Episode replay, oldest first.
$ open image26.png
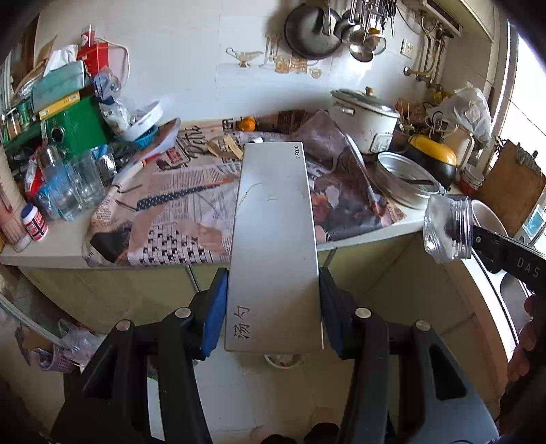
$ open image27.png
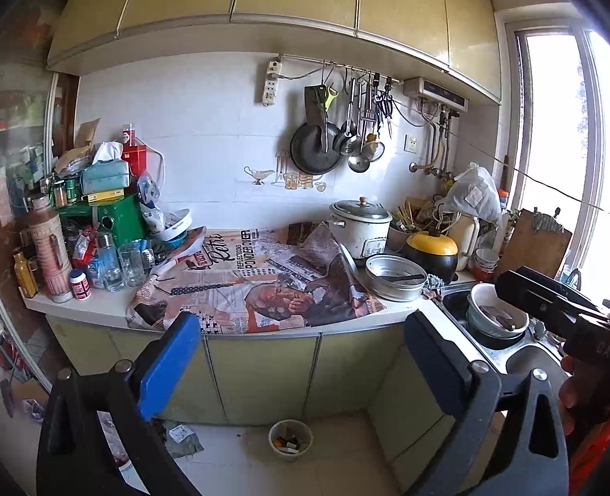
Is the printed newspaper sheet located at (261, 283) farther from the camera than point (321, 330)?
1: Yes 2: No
1
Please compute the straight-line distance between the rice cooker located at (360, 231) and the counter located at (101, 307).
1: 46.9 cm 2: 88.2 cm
2
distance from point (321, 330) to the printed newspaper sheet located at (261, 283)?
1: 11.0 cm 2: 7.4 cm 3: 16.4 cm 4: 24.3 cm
4
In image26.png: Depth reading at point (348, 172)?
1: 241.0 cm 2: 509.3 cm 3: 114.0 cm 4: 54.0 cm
4
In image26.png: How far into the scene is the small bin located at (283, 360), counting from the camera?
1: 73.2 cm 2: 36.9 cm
1
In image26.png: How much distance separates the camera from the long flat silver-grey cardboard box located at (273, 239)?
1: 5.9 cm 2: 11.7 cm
2
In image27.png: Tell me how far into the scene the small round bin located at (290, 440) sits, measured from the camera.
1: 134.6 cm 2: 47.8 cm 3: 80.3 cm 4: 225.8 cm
3
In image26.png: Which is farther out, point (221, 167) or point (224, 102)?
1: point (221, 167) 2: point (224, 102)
2
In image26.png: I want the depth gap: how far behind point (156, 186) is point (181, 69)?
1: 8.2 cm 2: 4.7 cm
1
